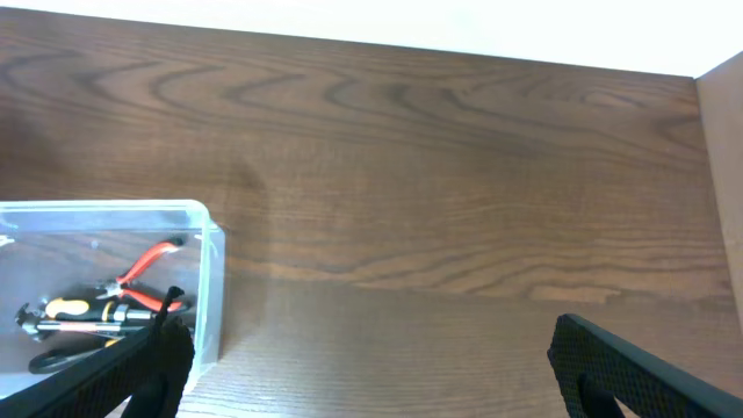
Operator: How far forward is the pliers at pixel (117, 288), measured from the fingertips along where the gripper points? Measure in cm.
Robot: About 28.0cm.
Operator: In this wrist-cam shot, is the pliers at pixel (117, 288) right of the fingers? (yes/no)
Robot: No.
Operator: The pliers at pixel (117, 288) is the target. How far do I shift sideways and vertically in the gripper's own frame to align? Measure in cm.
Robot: Left: 29.2cm; down: 19.4cm.
